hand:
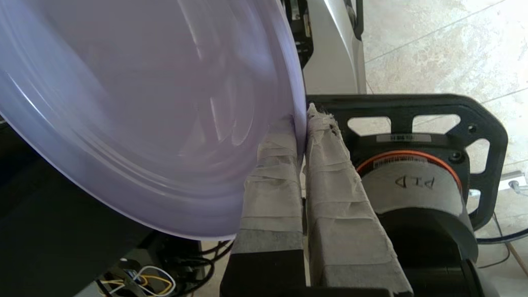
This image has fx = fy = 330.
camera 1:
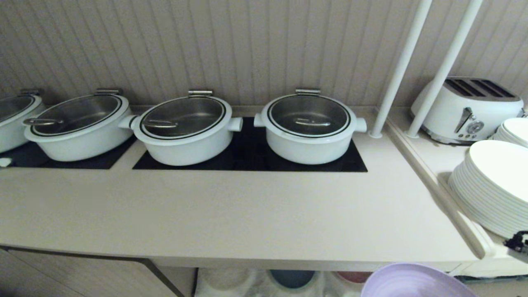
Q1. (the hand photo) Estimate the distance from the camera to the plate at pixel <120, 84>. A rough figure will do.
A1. 21 centimetres

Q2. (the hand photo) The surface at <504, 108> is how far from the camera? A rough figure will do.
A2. 106 centimetres

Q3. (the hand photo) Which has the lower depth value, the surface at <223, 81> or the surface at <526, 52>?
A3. the surface at <223, 81>

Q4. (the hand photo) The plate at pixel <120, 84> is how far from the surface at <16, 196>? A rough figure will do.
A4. 12 centimetres

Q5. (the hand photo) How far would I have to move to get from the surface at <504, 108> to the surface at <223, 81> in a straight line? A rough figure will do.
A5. 121 centimetres

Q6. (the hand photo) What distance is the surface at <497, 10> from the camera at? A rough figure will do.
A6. 88 centimetres

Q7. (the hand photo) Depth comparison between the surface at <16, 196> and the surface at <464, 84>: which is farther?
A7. the surface at <464, 84>

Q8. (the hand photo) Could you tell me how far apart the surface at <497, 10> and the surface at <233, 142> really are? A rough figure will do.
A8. 103 centimetres

